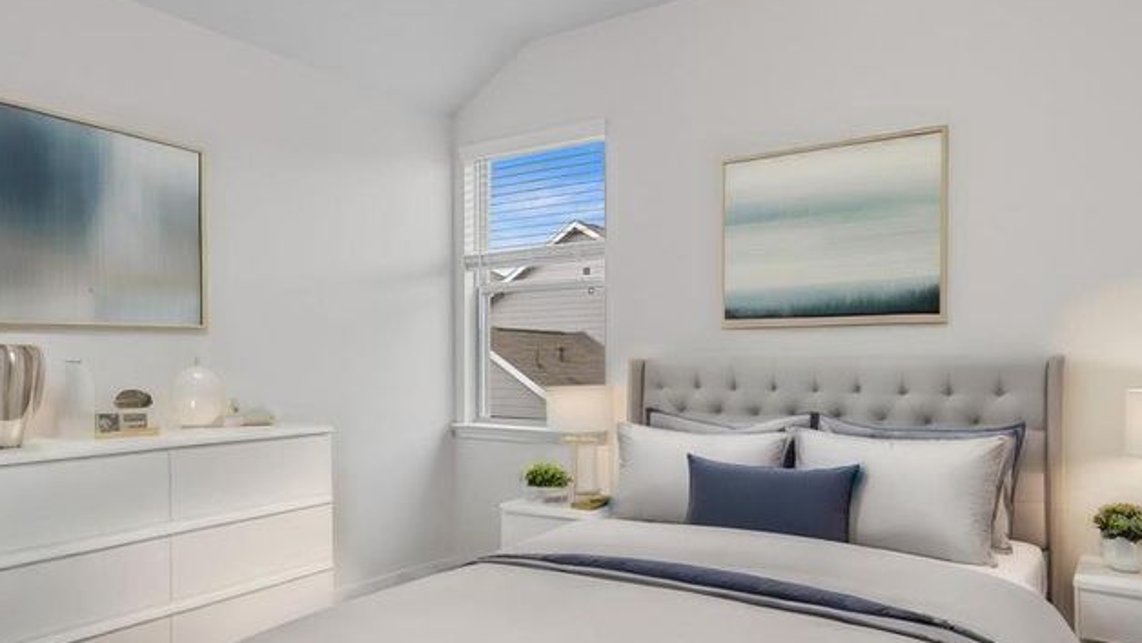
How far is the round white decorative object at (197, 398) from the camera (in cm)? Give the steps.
Endpoints: (197, 361), (197, 428)
True span ~ 26.3 cm
Apparent span = 428 - 361 = 67 px
Focal length ~ 790 px
Depth = focal length * true span / apparent span = 790 * 26.3 / 67 = 310.1 cm
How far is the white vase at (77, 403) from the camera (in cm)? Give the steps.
Endpoints: (80, 359), (76, 438)
True span ~ 28.2 cm
Apparent span = sqrt((80 - 76)**2 + (438 - 359)**2) = 79 px
Depth = focal length * true span / apparent span = 790 * 28.2 / 79 = 282.0 cm
